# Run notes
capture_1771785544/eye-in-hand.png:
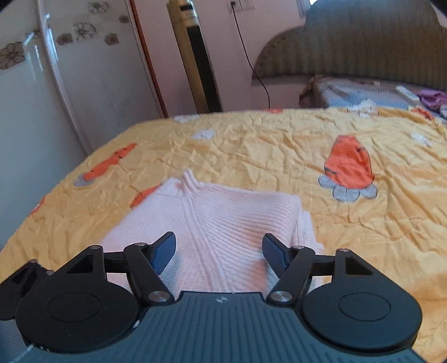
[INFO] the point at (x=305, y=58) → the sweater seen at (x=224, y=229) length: 1.27 m.
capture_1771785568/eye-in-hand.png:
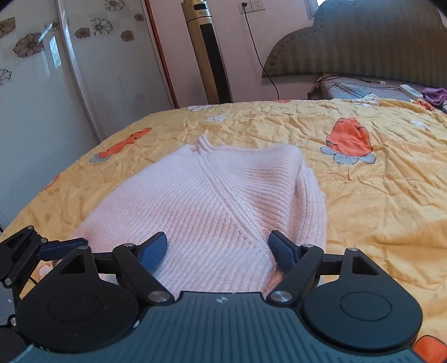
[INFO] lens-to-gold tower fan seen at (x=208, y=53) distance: 0.85 m.
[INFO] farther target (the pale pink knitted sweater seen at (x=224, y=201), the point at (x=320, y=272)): The pale pink knitted sweater seen at (x=224, y=201).
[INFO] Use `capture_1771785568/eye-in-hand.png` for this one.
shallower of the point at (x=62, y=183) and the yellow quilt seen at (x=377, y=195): The yellow quilt seen at (x=377, y=195).
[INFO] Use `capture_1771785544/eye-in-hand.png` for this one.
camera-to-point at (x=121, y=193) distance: 0.39 m.
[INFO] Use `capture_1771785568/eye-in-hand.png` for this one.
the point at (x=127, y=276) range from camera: 0.07 m.
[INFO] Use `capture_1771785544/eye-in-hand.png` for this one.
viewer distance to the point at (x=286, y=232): 0.18 m.
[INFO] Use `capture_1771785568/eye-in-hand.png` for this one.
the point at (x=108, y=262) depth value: 0.08 m.
